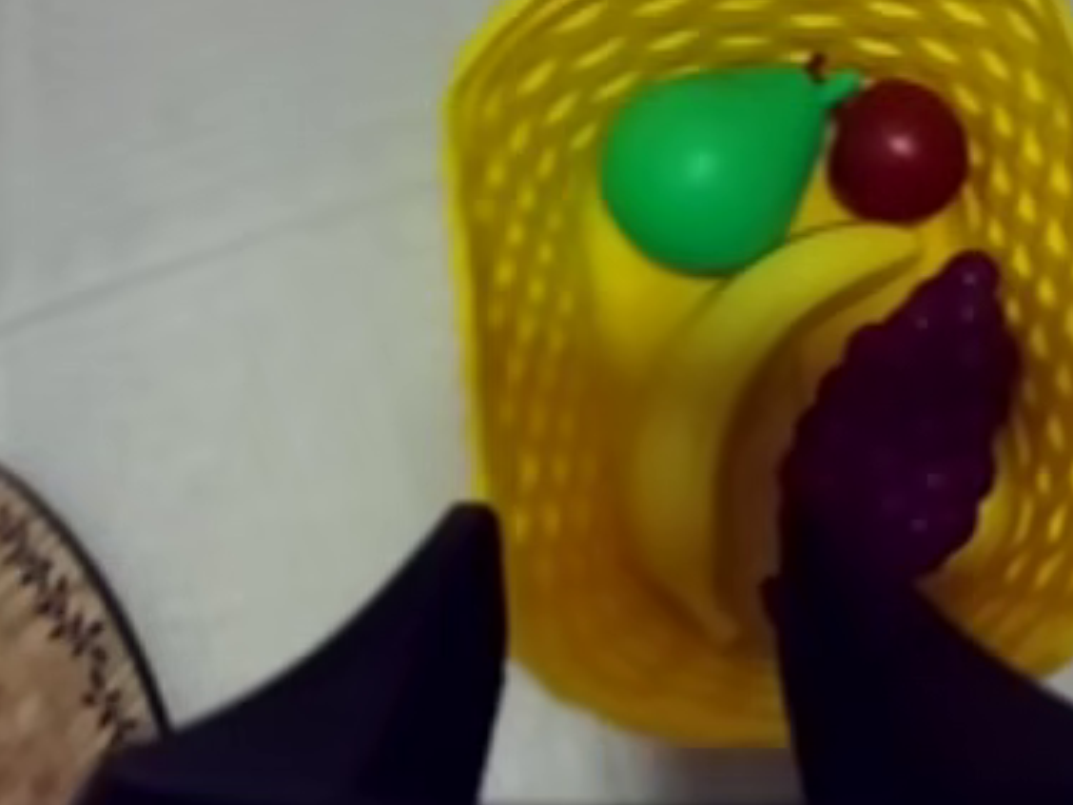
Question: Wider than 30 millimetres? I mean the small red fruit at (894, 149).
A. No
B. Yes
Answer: B

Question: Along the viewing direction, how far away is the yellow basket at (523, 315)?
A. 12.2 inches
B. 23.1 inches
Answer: A

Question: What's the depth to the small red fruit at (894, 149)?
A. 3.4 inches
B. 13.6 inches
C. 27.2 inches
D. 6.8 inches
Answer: B

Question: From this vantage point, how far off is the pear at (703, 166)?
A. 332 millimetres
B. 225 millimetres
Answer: A

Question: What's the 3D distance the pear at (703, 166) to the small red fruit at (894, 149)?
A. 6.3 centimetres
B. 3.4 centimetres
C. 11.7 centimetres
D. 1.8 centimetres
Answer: A

